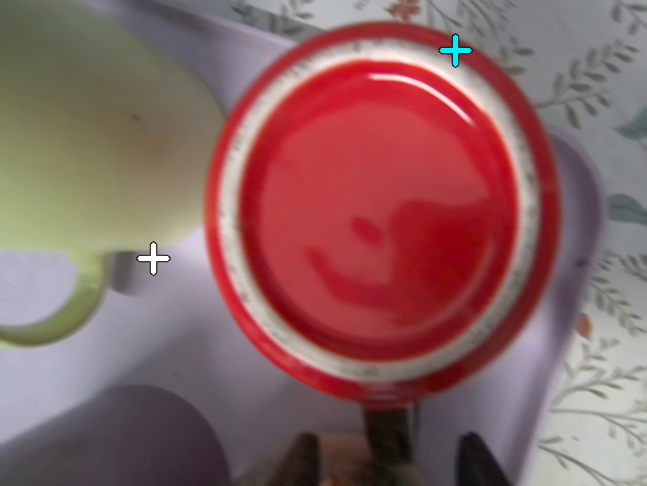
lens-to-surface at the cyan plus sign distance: 8 centimeters.
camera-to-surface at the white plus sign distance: 20 centimeters.
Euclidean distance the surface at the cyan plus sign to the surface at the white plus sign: 16 centimeters.
